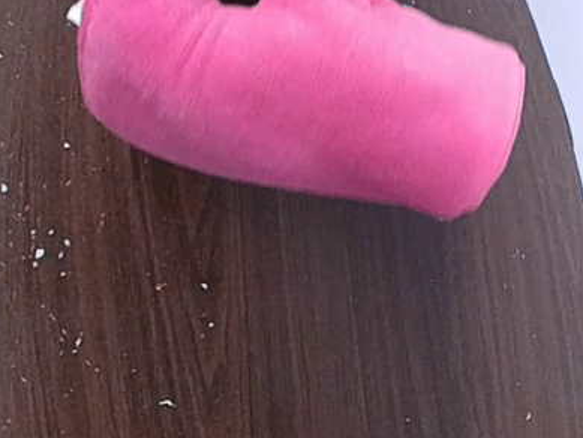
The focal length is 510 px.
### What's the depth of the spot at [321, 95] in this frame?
Approx. 6.0 inches

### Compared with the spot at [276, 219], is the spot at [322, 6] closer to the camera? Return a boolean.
True

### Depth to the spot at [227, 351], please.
Approx. 10.6 inches

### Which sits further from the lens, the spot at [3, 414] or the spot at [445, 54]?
The spot at [3, 414]

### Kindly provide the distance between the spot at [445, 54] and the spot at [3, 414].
Approx. 9.6 inches

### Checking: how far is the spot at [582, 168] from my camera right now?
Approx. 19.7 inches

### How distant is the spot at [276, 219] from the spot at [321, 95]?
Approx. 6.3 inches

